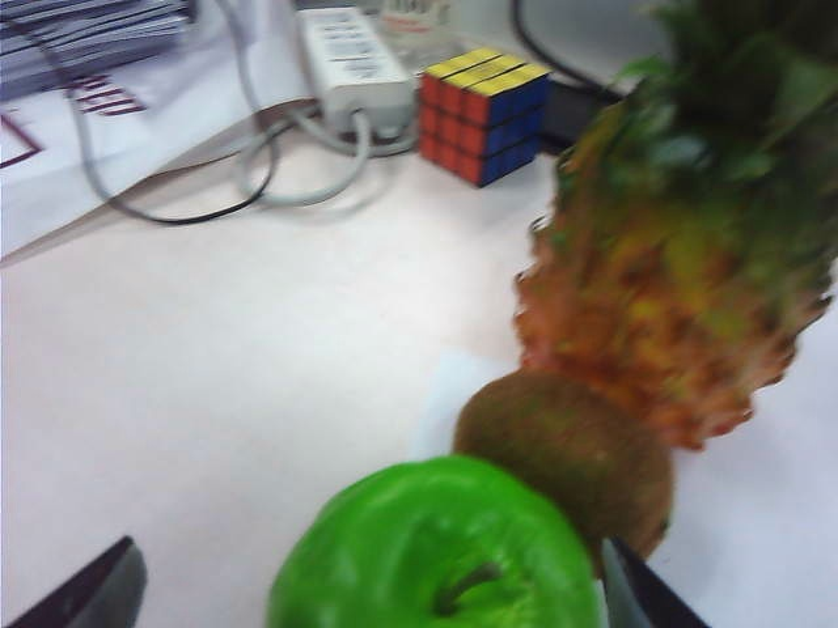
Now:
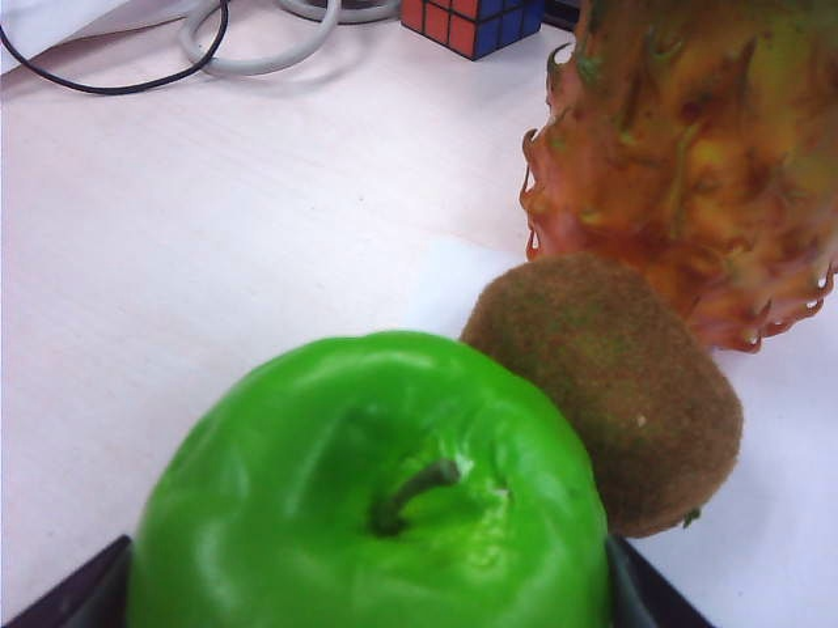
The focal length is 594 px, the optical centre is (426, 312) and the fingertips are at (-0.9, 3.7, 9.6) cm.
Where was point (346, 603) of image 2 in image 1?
out of view
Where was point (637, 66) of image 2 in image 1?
[587, 246]
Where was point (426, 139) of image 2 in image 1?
[439, 259]
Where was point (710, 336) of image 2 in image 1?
[663, 438]
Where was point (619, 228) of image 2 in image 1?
[585, 356]
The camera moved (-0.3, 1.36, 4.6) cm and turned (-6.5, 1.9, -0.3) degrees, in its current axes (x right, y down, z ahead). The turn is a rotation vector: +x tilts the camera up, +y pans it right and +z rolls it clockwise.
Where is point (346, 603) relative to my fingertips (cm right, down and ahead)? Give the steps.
In image 1: out of view, so can't triangulate
Depth by eye ≈ 7.6 cm
Right of the camera = (x − centre x) × depth / focal length = (346 − 426) × 7.6 / 594 = -1.0 cm
Down from the camera = (y − centre y) × depth / focal length = (603 − 312) × 7.6 / 594 = 3.7 cm
From the fingertips = (right, down, depth) − fingertips = (-1.0, 3.7, 7.6) − (-0.9, 3.7, 9.6) = (-0.1, 0.0, -2.0) cm
Is that point where the fingertips would close? maybe
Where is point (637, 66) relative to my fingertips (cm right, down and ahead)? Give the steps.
In image 1: (587, 246)
Lens distortion: small
Without the rotation = (587, 246) rotated by (6.5, -1.9, 0.3) degrees = (569, 178)
Disparity in y = 178 − 66 = 112 px
Pixels from centre = 178 − 312 = -134 px
Depth = (focal length × move down − pixels from centre × move ahead) / disparity = (594 × 1.36 − (-134) × 4.6) / 112 = (807.84 − (-616.4)) / 112 = 1424.24 / 112 = 12.7 cm
Right of the camera = (x − centre x) × depth / focal length = (637 − 426) × 12.7 / 594 = 4.5 cm
Down from the camera = (y − centre y) × depth / focal length = (66 − 312) × 12.7 / 594 = -5.3 cm
From the fingertips = (right, down, depth) − fingertips = (4.5, -5.3, 12.7) − (-0.9, 3.7, 9.6) = (5.4, -9.0, 3.1) cm
Is that point where the fingertips would close? no
